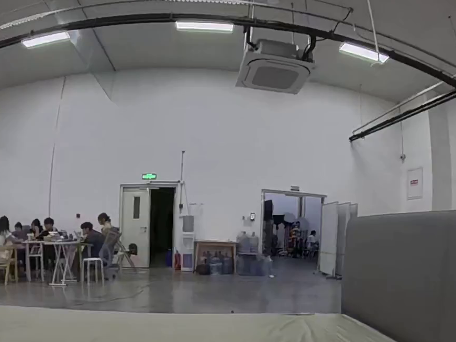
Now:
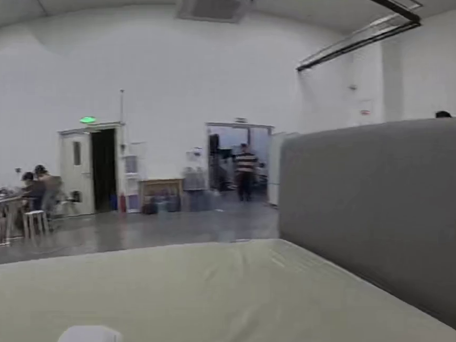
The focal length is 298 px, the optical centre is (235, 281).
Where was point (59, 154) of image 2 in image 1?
[120, 206]
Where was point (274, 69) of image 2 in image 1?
[327, 138]
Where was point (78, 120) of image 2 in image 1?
[140, 176]
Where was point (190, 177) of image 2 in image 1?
[245, 241]
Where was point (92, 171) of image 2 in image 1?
[149, 226]
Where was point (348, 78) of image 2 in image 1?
[398, 146]
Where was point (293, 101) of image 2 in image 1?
[346, 170]
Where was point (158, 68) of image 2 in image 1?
[218, 132]
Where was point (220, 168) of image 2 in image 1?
[272, 234]
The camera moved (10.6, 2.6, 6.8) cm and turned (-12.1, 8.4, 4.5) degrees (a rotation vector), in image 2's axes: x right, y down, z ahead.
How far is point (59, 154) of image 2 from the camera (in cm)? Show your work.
In image 1: (120, 206)
Lens distortion: too large to triangulate
Estimated depth ≈ 579.8 cm
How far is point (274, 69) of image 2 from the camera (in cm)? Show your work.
In image 1: (327, 138)
Lens distortion: too large to triangulate
Estimated depth ≈ 647.1 cm
